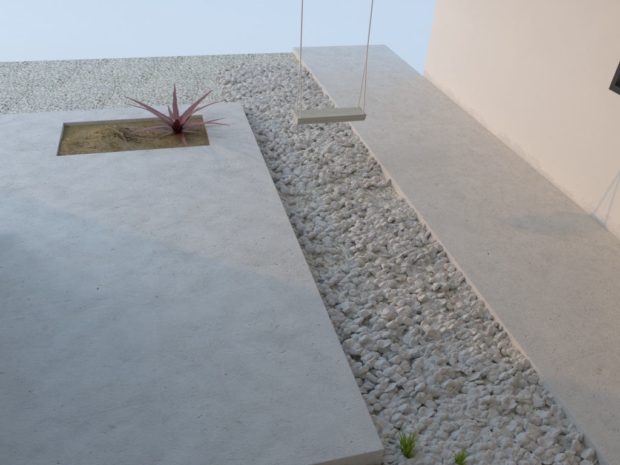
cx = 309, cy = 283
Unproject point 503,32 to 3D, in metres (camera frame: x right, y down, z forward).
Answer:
(1.45, -1.87, 4.00)

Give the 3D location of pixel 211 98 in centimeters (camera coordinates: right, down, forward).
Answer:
(-88, -163, 474)

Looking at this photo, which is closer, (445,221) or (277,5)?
(445,221)

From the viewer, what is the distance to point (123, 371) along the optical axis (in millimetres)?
2170

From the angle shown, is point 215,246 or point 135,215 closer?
point 215,246

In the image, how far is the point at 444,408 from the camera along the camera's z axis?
2200 mm

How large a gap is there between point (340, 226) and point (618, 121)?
171cm

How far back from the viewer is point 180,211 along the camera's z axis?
310 cm

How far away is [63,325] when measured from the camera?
2.36m

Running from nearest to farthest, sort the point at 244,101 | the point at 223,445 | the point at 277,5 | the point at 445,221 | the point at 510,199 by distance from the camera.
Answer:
the point at 223,445 → the point at 445,221 → the point at 510,199 → the point at 244,101 → the point at 277,5

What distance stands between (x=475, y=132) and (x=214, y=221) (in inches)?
95.1

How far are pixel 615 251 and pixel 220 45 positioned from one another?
6.78 m

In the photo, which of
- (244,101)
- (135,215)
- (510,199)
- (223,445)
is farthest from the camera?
(244,101)

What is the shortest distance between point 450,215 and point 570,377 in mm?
1317

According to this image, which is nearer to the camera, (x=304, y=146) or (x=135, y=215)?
(x=135, y=215)

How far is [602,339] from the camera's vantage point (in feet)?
8.28

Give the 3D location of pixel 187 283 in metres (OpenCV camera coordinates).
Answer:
(-0.60, 0.00, 2.61)

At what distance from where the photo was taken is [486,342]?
8.25 feet

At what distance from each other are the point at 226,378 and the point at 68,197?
1.73 m

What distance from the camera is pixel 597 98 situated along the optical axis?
127 inches

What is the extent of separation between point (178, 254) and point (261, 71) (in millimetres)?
3143

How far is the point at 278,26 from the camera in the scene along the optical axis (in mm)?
9037

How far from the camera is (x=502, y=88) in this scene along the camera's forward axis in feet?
13.4
